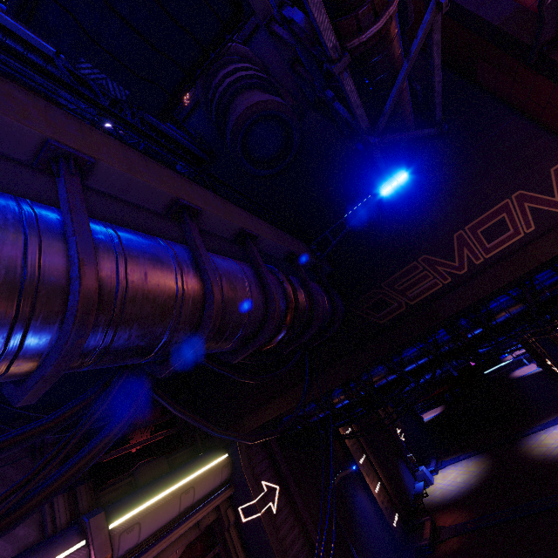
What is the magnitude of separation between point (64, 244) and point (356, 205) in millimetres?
8737

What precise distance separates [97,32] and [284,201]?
7.14 m

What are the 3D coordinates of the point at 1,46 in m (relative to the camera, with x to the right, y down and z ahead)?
(-3.25, -2.72, 3.26)

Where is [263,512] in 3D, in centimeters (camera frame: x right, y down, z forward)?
(-55, 837, 1002)

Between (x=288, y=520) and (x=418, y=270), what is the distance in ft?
35.0

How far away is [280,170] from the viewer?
38.6 feet

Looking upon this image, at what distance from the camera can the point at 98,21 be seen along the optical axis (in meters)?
6.91

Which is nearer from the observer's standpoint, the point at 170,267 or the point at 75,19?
the point at 170,267

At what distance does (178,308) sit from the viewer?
336 centimetres

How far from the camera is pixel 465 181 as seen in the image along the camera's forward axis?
7.88 m

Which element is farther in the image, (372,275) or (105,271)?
(372,275)

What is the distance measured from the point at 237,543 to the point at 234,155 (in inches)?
540

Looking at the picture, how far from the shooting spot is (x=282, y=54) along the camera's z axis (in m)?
8.99

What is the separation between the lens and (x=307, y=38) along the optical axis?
6102mm

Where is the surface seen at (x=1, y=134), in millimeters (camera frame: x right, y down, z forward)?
(-2438, -1267, 2449)

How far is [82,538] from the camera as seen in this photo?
257 inches

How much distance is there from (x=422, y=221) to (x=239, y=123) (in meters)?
6.53

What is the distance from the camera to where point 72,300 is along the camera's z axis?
225cm

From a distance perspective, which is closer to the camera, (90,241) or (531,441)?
(90,241)

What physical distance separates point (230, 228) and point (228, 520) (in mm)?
10880

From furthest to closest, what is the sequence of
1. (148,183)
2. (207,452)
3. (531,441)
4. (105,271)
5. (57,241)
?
(531,441)
(207,452)
(148,183)
(105,271)
(57,241)

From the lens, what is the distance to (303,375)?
9.40m

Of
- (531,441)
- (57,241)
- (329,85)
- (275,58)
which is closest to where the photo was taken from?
(57,241)
